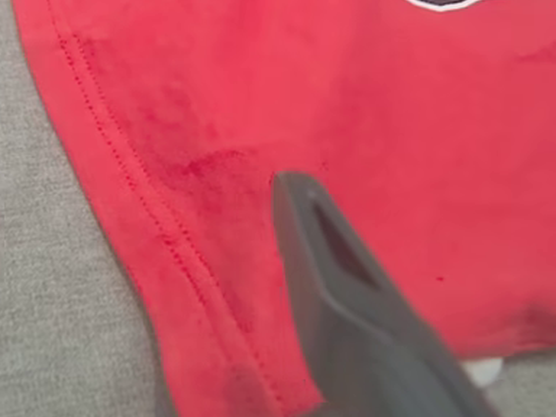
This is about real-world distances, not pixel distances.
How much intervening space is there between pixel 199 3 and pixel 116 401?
5.01 inches

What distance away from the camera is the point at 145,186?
18.7cm

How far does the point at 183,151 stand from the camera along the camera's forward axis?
19.4 centimetres

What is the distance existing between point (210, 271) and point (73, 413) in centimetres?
4.4

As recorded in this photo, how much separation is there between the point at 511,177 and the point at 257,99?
0.238 feet

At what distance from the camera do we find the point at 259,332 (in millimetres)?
168

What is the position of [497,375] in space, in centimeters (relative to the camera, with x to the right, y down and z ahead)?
(4.9, 3.8, 18.7)

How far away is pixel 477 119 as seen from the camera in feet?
0.733

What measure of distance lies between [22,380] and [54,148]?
6.5 centimetres

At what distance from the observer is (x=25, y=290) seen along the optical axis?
17.1 centimetres

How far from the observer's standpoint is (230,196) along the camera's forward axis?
18.7 cm

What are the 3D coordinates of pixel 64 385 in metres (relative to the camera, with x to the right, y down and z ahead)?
(-0.048, 0.040, 0.162)

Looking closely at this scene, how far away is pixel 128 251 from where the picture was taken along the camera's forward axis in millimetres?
177

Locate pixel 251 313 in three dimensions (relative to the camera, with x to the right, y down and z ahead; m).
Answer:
(-0.007, 0.024, 0.171)

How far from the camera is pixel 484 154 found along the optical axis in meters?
0.216

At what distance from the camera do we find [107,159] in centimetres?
19.1

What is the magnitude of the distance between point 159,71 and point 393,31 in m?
0.081

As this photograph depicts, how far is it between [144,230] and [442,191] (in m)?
0.082
